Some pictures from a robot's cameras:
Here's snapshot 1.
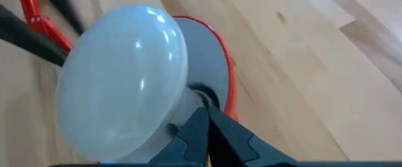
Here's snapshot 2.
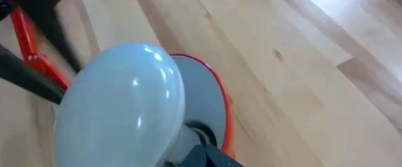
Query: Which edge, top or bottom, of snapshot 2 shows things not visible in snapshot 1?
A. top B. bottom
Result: A.
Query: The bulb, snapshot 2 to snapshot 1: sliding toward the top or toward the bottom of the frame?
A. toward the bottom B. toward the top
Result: B.
